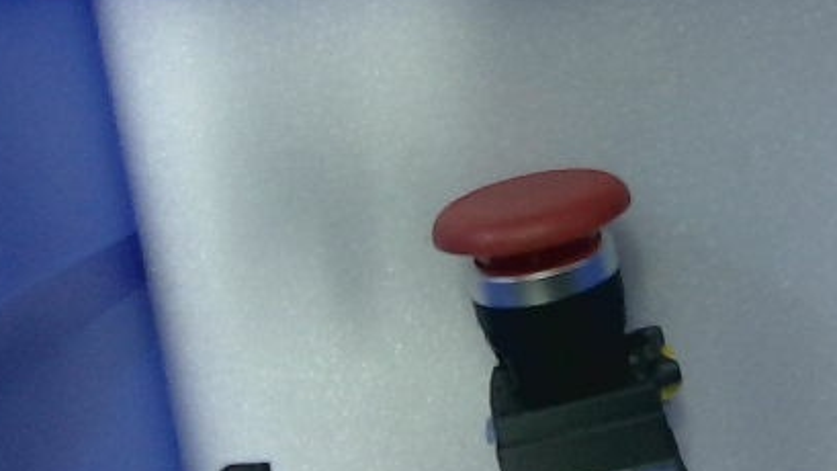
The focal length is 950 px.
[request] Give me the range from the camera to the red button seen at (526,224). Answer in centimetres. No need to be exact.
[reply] 17
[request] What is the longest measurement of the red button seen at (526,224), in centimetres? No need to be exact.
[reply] 4
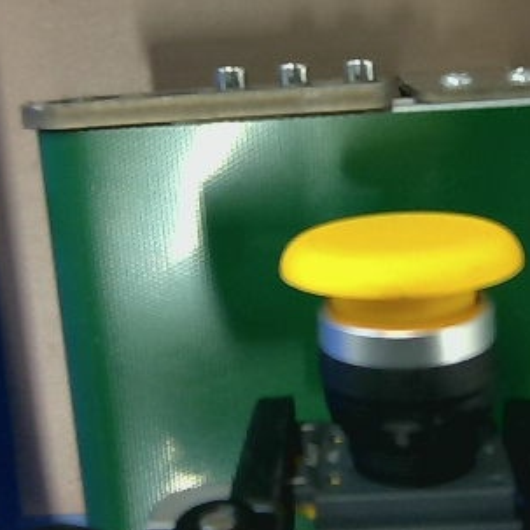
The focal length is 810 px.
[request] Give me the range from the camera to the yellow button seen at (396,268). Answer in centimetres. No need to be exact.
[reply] 14
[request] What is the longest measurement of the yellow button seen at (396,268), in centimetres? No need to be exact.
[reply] 4
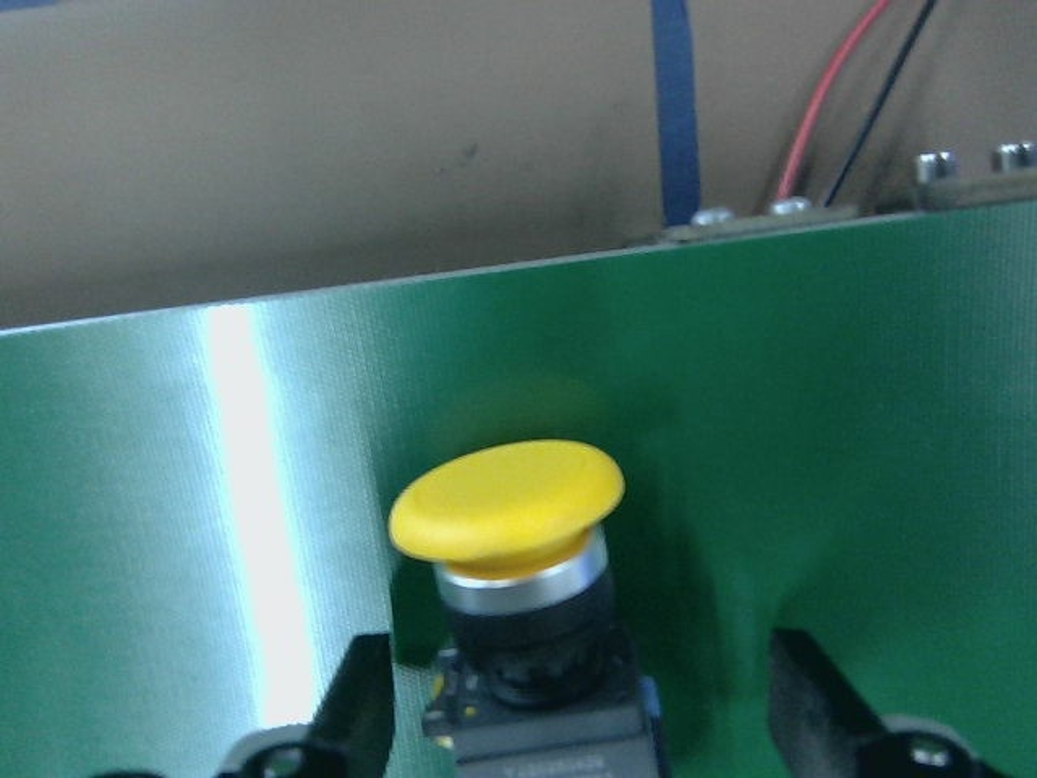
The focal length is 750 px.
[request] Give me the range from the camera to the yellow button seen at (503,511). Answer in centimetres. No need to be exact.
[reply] 13
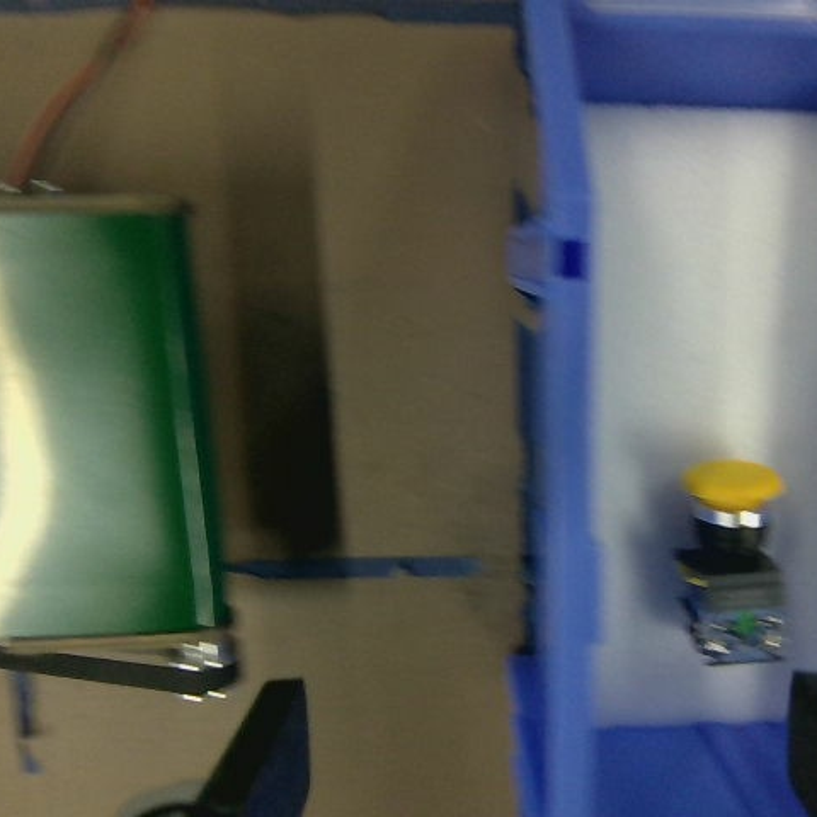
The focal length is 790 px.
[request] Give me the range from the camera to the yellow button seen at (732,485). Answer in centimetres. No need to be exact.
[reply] 34
